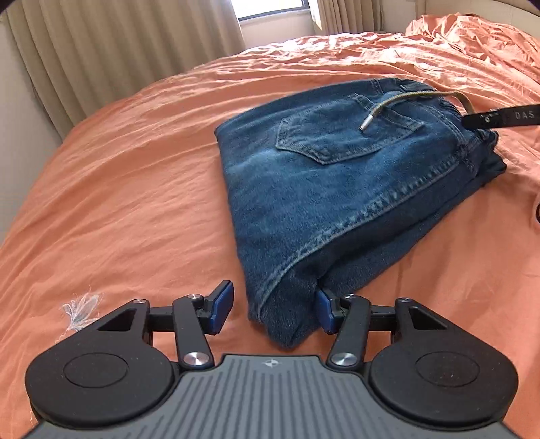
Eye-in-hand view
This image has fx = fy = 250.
viewer distance to the bed at (135,169) (meters): 0.360
nearer of the spot at (167,336) and the spot at (134,248): spot at (167,336)
